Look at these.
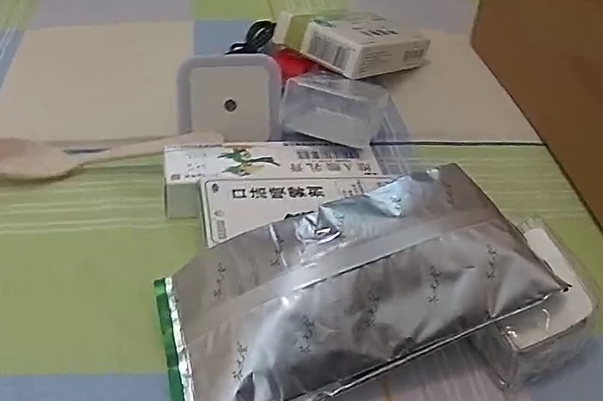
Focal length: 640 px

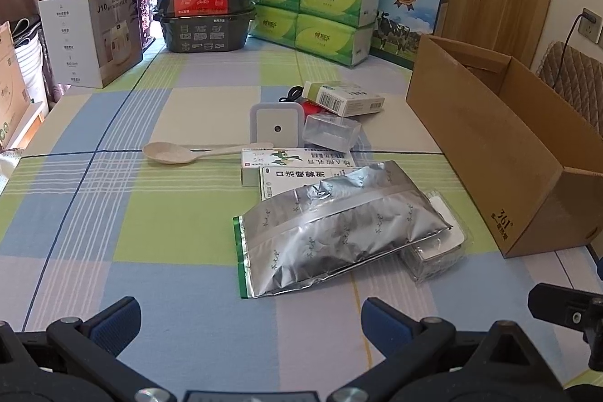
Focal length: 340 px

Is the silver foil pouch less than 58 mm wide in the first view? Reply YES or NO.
NO
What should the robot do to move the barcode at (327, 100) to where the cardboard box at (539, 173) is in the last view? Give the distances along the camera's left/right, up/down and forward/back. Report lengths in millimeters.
176 mm right, 112 mm down, 183 mm back
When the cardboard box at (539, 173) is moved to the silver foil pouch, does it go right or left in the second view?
left
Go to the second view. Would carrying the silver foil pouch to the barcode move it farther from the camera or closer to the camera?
farther
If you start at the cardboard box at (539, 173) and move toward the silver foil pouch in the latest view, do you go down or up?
down
